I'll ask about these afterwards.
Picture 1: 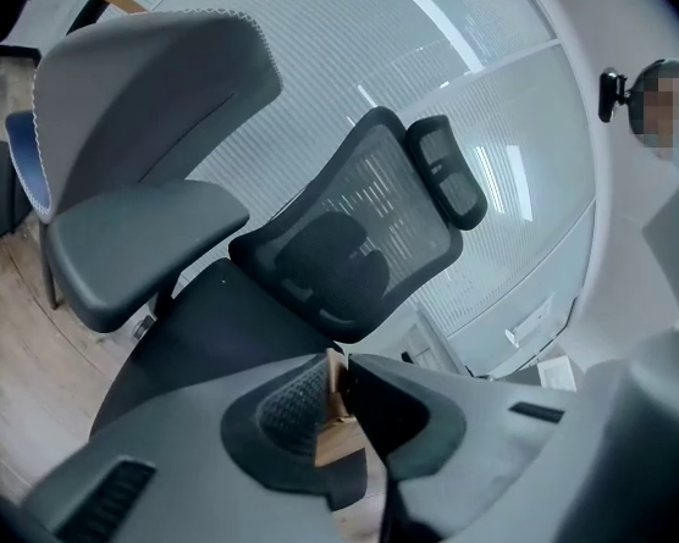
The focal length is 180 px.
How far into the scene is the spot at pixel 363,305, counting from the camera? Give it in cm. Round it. 54
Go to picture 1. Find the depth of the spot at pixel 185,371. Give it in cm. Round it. 19
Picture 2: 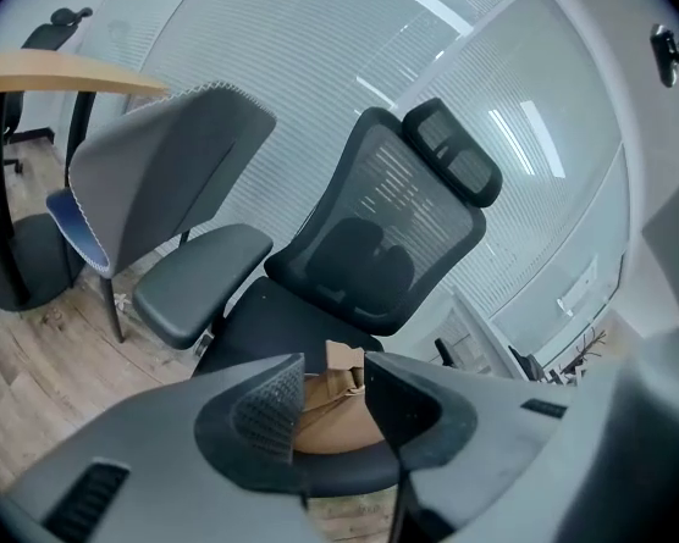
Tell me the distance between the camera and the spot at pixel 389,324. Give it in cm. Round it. 60
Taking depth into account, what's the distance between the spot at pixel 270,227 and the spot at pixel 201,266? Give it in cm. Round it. 53
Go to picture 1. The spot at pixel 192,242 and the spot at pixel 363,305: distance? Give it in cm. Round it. 47
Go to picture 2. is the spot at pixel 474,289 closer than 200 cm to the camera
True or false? true
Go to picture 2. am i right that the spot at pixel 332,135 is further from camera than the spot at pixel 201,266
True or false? true
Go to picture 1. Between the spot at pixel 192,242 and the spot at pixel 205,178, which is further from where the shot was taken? spot at pixel 205,178
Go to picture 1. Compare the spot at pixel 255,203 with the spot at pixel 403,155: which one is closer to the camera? spot at pixel 403,155
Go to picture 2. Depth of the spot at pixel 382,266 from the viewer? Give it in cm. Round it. 52
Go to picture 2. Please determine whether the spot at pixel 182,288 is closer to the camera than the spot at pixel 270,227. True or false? true
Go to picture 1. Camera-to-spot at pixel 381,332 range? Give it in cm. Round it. 88
